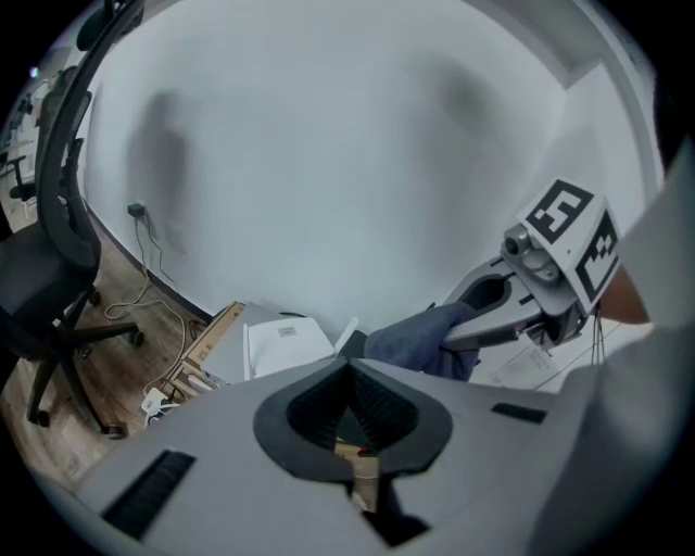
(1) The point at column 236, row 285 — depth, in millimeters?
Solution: Approximately 464mm
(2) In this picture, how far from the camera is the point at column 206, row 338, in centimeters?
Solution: Approximately 30.9cm
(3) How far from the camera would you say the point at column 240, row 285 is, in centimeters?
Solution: Approximately 46.2cm
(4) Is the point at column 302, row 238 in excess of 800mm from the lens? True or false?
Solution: False
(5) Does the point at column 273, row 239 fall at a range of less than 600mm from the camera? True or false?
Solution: True
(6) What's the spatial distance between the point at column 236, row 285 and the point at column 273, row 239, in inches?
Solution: Approximately 8.8in
